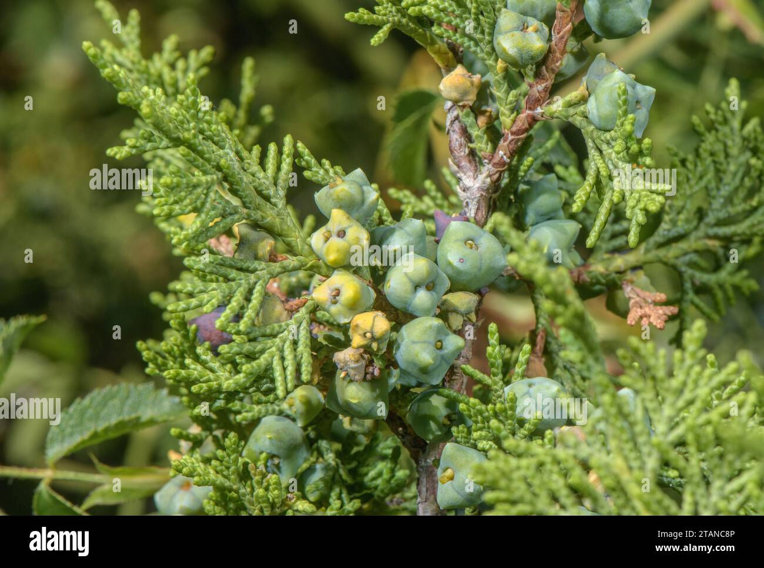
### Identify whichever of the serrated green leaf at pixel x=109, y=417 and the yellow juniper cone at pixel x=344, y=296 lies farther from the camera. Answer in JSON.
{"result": "serrated green leaf"}

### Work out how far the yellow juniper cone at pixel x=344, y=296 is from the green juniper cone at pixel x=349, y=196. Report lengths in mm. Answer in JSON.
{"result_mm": 14}

